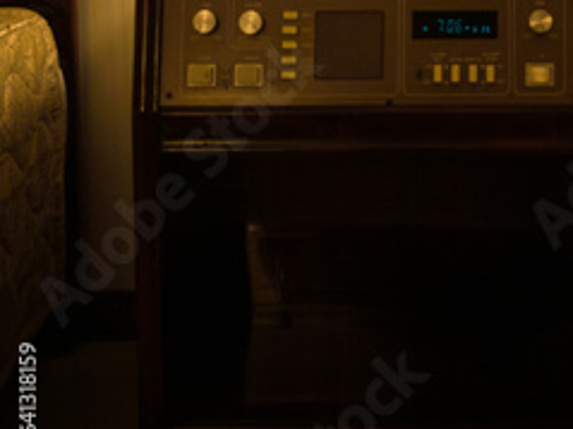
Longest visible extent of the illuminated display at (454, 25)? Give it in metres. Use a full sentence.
The estimated length of the illuminated display at (454, 25) is 0.10 m.
